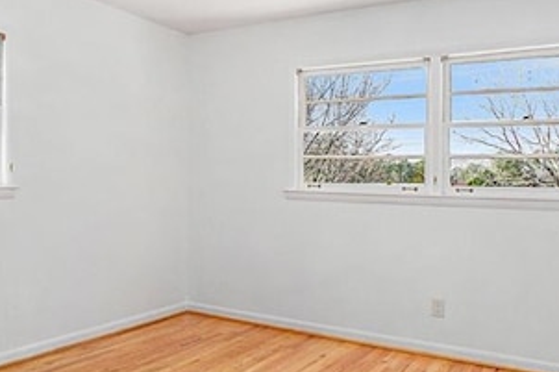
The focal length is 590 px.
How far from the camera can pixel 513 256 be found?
404 centimetres

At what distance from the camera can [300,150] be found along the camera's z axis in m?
4.82

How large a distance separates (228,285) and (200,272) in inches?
12.1

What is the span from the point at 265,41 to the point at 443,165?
1.73m

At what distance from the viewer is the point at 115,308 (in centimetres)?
442

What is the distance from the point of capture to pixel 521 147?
409 cm

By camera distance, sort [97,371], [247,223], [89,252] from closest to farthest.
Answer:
1. [97,371]
2. [89,252]
3. [247,223]

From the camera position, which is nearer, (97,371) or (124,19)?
(97,371)

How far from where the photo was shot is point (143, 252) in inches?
186

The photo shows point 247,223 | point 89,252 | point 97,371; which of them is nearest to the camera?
point 97,371

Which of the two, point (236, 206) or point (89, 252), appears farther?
point (236, 206)

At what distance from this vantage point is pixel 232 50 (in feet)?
16.5

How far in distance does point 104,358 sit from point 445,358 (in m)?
2.26

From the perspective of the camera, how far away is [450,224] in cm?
422

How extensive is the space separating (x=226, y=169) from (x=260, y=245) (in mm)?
711

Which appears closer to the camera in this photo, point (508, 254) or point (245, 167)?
point (508, 254)

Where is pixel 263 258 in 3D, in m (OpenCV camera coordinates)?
(-0.15, 0.59, 4.91)

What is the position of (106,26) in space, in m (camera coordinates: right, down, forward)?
(-1.31, -1.20, 4.32)

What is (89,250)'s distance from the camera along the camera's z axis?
4.17m

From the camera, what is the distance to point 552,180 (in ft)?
13.2

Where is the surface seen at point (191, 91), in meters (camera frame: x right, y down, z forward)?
(-0.80, -0.84, 5.23)

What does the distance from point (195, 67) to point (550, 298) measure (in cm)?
324

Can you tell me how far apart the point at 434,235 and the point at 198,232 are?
2.00 metres
